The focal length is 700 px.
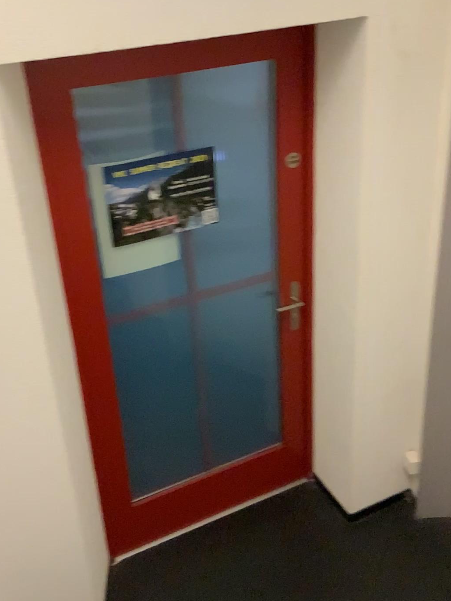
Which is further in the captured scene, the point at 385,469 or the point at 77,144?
the point at 385,469

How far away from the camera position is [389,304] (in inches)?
109

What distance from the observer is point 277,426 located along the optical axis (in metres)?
3.23

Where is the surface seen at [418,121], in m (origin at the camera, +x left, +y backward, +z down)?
(-0.68, -2.44, -0.63)

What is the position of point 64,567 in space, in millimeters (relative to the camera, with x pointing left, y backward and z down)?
(574, -2510, 950)

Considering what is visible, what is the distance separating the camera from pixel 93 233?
7.88 feet

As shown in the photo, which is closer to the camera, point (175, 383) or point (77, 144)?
point (77, 144)

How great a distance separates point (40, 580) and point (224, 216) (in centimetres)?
148

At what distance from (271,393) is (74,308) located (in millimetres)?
1108

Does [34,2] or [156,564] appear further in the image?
[156,564]

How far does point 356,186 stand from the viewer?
95.8 inches

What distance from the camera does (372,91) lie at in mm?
2282

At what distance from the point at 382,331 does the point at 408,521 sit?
3.00 feet

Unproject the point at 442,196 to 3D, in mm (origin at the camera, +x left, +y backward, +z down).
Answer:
(-772, -2489, -371)

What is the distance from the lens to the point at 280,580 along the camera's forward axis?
2.87 m

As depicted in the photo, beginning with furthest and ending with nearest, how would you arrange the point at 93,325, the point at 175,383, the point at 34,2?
the point at 175,383, the point at 93,325, the point at 34,2

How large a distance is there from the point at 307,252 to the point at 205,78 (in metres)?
0.82

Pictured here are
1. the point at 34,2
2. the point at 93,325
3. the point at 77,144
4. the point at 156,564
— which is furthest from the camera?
the point at 156,564

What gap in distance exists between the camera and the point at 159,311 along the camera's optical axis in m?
2.71

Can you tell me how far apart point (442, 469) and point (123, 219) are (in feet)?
5.41

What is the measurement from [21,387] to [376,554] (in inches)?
66.8

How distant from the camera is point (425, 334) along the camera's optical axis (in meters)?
2.80

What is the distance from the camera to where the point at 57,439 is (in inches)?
90.5
